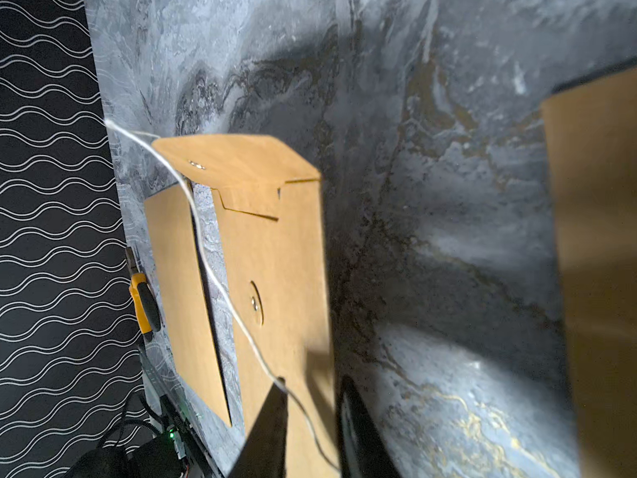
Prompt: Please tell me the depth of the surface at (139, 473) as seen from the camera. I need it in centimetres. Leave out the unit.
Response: 38.3

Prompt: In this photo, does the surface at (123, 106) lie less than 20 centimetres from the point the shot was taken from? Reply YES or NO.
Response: NO

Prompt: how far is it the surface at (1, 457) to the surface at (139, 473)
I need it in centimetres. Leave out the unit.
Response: 36.8

